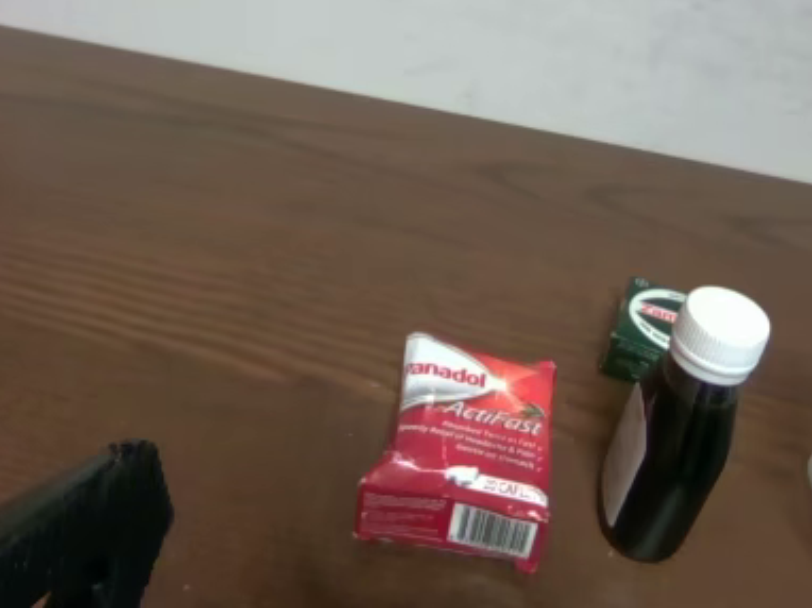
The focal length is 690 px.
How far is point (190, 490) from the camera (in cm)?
27.0
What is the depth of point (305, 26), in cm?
60.1
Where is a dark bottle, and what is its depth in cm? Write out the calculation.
Position in the image: (672, 436)
Opposite edges: (627, 403), (729, 444)
Apparent span = sqrt((729 - 627)^2 + (444 - 403)^2) = 110 px
Actual span: about 4.0 cm
Distance from the camera = focal length * actual span / apparent span = 690 * 4.0 / 110 = 25.1 cm
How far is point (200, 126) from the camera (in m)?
0.531
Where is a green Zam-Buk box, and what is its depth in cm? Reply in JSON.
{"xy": [638, 341], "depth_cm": 35.2}
